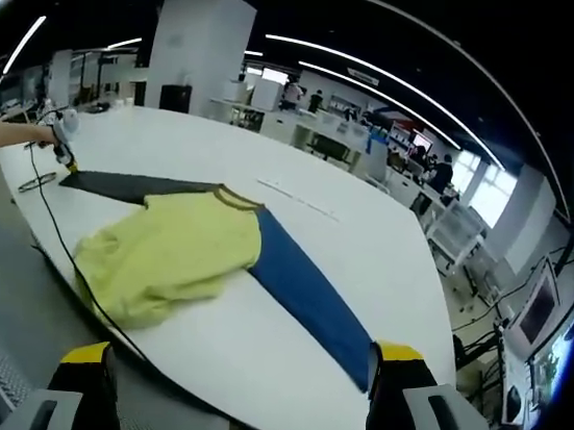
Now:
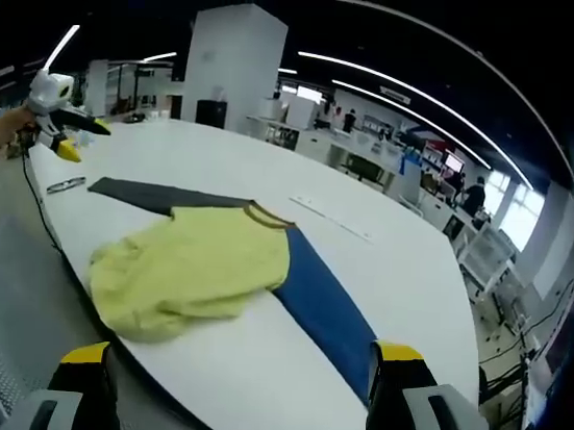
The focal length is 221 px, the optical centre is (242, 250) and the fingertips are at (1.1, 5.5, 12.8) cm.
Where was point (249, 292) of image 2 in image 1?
[226, 272]
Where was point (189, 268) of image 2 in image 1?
[167, 254]
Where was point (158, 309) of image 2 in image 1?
[144, 295]
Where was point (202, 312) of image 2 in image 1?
[185, 295]
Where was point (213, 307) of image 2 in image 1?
[194, 289]
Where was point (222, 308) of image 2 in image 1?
[203, 290]
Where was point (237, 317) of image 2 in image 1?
[217, 296]
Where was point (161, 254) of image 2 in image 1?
[140, 243]
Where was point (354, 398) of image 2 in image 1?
[336, 365]
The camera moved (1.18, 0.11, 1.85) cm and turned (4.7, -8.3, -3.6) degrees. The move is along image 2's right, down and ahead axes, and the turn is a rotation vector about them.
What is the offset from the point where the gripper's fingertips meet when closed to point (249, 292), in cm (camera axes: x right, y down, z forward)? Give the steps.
Match in image 1: (226, 272)
Lens distortion: small
Corrected for the turn = (226, 272) rotated by (-4.7, 8.3, 3.6) degrees = (256, 290)
Disparity in x = 256 − 249 = 7 px, too small to triangulate
Depth by eye ≈ 32.7 cm
Right of the camera = (x − centre x) × depth / focal length = (249 − 242) × 32.7 / 221 = 1.0 cm
Down from the camera = (y − centre y) × depth / focal length = (292 − 250) × 32.7 / 221 = 6.2 cm
From the fingertips = (right, down, depth) − fingertips = (1.0, 6.2, 32.7) − (1.1, 5.5, 12.8) = (-0.1, 0.7, 19.9) cm
Is that point where the fingertips would close? no
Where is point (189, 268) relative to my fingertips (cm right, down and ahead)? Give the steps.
Match in image 1: (167, 254)
Lens distortion: too large to triangulate
Depth by eye ≈ 35.1 cm
Right of the camera ≈ -8.6 cm
Down from the camera ≈ 2.9 cm
From the fingertips = (right, down, depth) − fingertips = (-8.6, 2.9, 35.1) − (1.1, 5.5, 12.8) = (-9.7, -2.6, 22.3) cm
Is that point where the fingertips would close? no
